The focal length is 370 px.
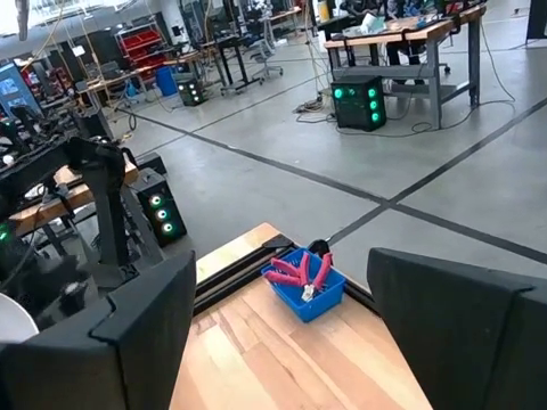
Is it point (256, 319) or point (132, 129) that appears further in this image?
point (132, 129)

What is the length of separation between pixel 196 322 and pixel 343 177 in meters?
2.408

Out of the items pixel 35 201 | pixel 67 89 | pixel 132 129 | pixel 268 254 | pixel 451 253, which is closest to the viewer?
pixel 268 254

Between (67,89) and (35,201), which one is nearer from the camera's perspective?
(35,201)

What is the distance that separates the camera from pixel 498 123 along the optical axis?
3.170m

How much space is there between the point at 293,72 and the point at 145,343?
6722mm

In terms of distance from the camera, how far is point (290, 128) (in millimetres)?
4343

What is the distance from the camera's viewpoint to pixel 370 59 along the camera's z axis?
3.730 meters

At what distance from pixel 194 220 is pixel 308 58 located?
4.613m

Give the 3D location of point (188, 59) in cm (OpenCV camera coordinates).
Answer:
(-140.9, -240.3, 603.6)

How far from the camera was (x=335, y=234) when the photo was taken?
7.859 feet

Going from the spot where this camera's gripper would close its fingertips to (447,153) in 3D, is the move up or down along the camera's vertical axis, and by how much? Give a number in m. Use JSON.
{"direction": "up", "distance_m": 0.420}

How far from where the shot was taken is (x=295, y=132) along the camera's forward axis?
418.9 cm

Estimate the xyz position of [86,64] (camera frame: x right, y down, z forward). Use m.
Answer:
(-2.792, -2.096, 5.324)

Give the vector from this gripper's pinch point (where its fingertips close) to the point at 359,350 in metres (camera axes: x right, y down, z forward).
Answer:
(0.140, 0.227, 0.525)

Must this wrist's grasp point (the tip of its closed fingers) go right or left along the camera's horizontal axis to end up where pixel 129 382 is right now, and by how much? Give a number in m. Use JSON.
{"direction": "left", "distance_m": 0.030}

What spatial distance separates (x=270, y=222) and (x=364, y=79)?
5.860 ft

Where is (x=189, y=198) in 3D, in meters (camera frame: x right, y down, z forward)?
(-0.781, -0.059, 3.411)

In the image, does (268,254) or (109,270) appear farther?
(268,254)

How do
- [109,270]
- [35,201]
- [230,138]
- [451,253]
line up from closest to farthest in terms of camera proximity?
1. [109,270]
2. [35,201]
3. [451,253]
4. [230,138]

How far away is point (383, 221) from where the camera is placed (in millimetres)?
2383

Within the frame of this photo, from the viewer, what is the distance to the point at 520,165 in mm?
2570

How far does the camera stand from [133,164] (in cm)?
195.4

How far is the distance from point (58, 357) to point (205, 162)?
4.131 m

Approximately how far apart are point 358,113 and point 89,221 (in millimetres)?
2681

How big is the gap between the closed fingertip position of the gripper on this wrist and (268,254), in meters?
0.805

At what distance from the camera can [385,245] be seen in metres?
2.175
